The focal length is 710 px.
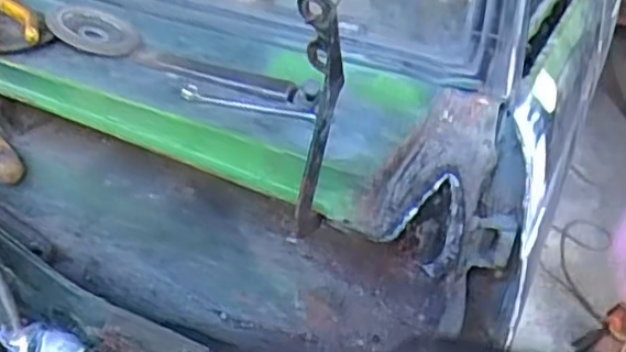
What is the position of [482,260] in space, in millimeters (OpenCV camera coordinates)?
(175, 87, 723)

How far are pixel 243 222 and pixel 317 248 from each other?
0.243 ft

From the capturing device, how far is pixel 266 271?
633 mm

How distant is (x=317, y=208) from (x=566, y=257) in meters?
2.177

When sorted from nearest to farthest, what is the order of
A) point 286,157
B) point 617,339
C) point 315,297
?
point 286,157 < point 315,297 < point 617,339

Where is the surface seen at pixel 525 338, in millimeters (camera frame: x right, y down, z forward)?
(613, 468, 2013)

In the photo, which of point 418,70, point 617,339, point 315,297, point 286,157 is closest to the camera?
point 286,157

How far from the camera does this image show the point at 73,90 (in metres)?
0.593

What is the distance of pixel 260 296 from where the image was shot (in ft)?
1.969

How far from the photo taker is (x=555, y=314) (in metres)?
2.099

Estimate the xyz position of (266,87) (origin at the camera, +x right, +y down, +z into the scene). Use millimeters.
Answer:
(-40, -78, 625)

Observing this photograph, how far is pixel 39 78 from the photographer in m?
0.599

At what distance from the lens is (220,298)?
1.912 ft

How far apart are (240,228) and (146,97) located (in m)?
0.156

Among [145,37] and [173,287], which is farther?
[145,37]

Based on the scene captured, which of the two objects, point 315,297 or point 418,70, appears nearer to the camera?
point 315,297

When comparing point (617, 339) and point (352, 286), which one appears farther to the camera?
point (617, 339)

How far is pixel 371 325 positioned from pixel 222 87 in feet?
0.796

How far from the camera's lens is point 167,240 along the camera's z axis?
620 millimetres

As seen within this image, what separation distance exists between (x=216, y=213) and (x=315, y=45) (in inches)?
9.39

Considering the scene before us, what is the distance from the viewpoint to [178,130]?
0.572 meters

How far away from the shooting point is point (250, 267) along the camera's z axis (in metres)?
0.630

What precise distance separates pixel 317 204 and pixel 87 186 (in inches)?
8.58
